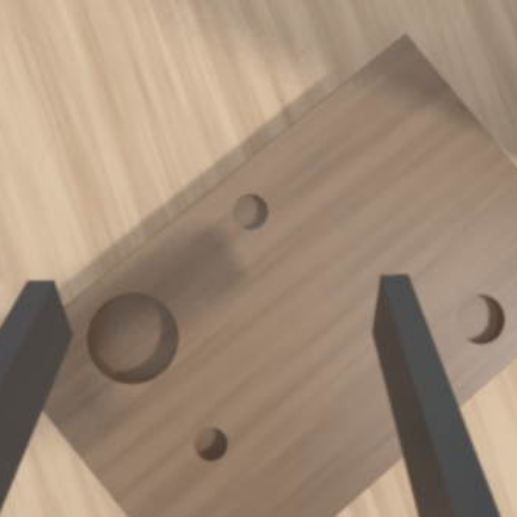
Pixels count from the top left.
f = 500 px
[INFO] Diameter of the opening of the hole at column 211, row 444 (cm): 1 cm
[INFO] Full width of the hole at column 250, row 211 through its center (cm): 1 cm
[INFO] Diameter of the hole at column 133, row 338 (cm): 3 cm
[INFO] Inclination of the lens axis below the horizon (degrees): 87 deg
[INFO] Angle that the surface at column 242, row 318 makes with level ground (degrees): 0 deg
